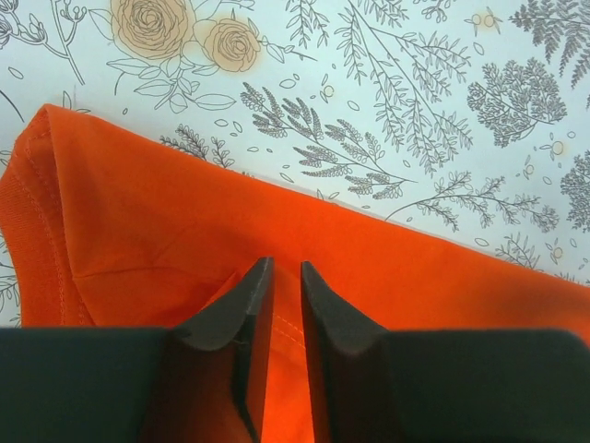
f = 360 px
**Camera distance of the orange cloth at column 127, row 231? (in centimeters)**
I'd say 17.5 cm.

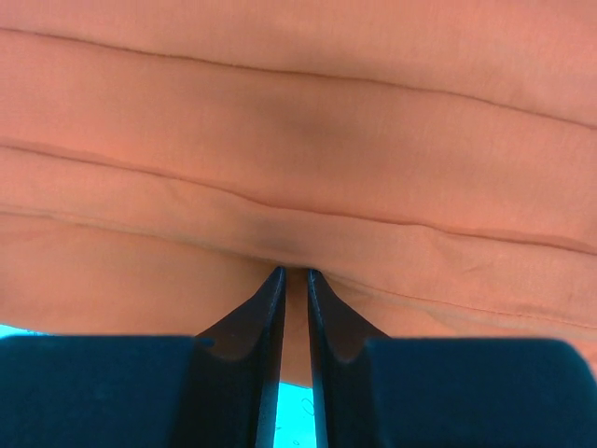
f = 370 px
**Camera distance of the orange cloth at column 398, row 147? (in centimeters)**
I'd say 13.5 cm.

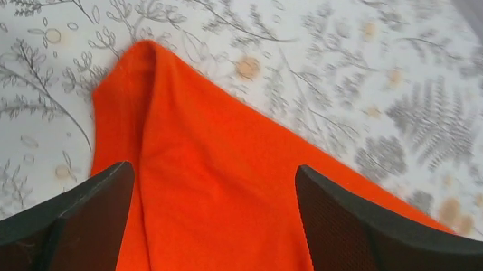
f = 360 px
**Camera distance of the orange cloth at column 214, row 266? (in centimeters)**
I'd say 28.6 cm.

